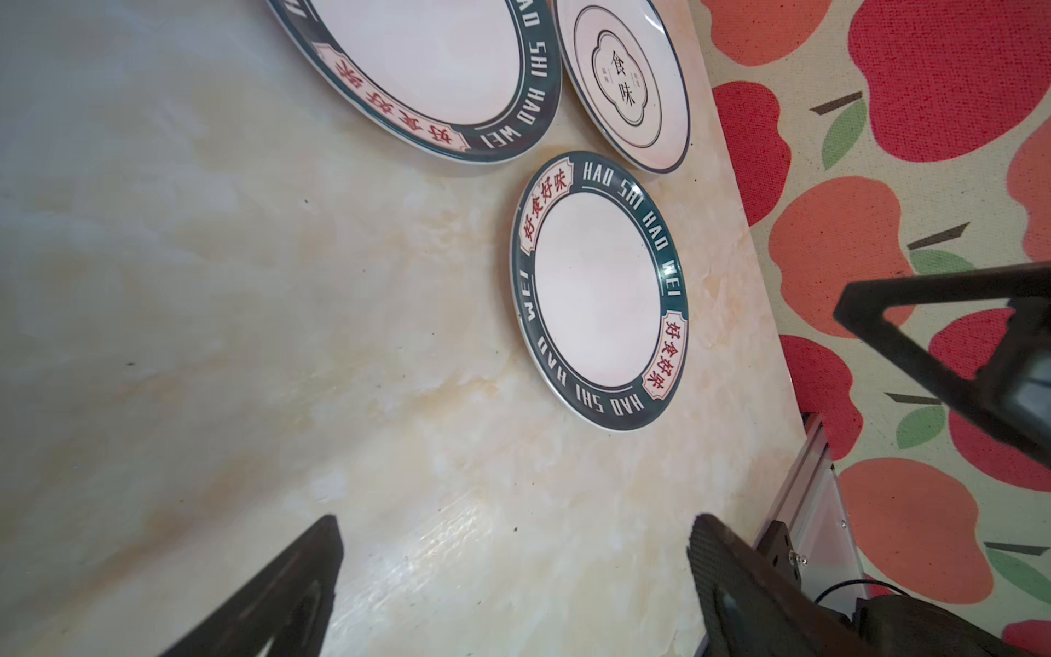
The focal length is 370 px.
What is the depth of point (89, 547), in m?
0.111
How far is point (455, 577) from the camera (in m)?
0.176
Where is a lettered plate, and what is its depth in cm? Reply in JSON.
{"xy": [596, 272], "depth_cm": 26.9}
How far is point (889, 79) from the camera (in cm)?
39.1
